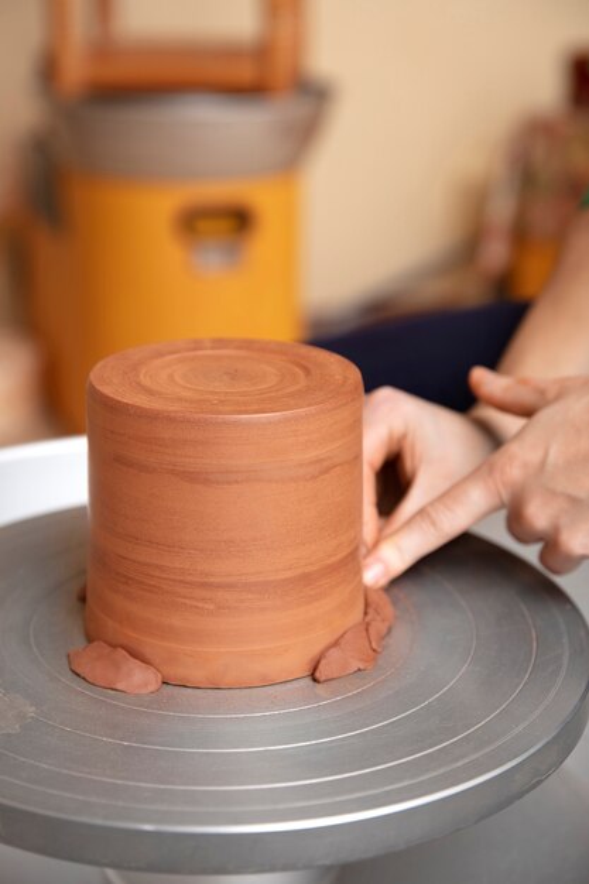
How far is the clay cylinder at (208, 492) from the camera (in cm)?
75.8
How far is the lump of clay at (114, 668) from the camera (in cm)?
77.1
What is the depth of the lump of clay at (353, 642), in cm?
80.5
